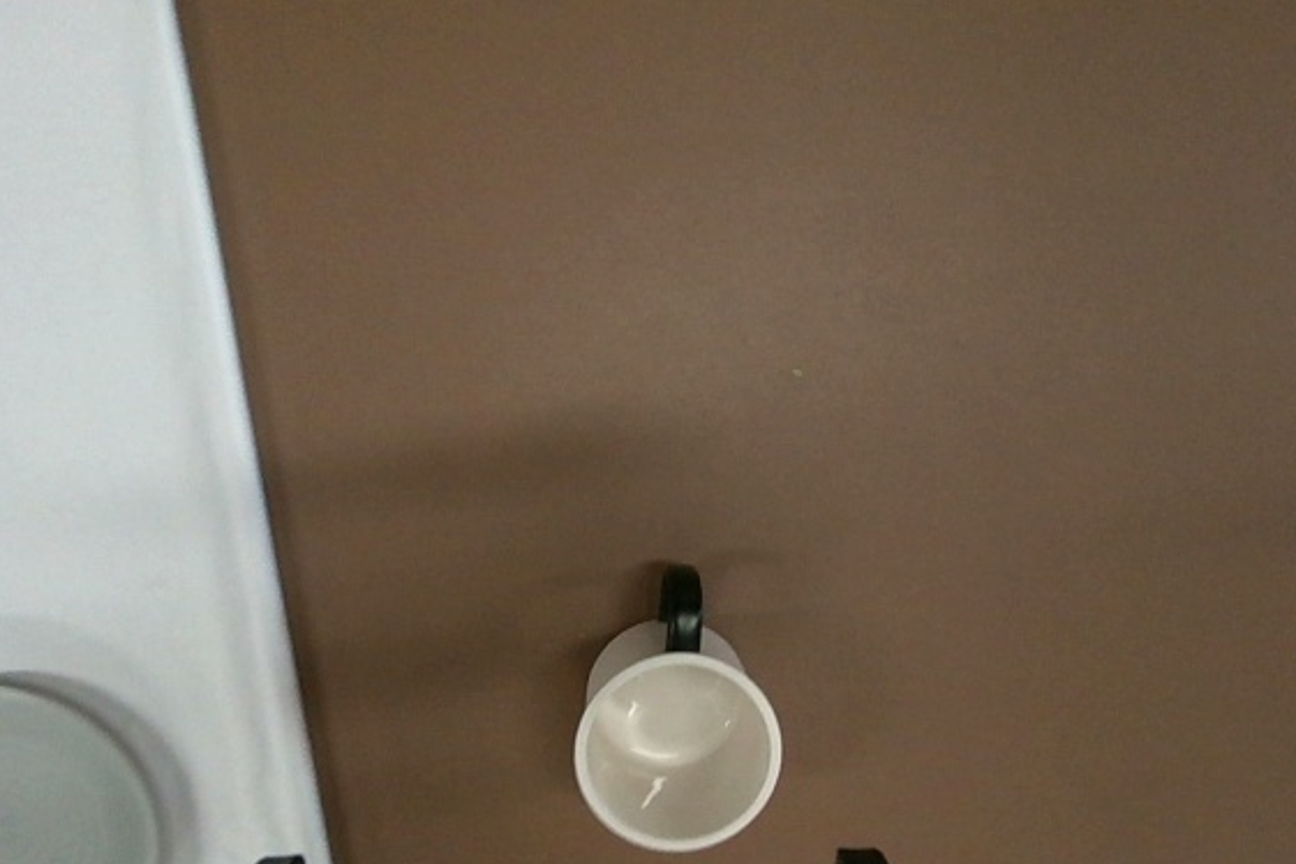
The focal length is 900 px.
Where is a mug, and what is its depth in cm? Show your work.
Location: (680, 733)
Edge pixels: (614, 639), (725, 839)
Apparent span = sqrt((725 - 614)^2 + (839 - 639)^2) = 229 px
Physical span ≈ 11.4 cm
Depth = focal length * physical span / apparent span = 900 * 11.4 / 229 = 44.8 cm
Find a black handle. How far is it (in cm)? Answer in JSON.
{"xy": [680, 608], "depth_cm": 43.8}
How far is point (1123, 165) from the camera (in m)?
0.451
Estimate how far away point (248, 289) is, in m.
0.457
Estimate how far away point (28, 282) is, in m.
0.454
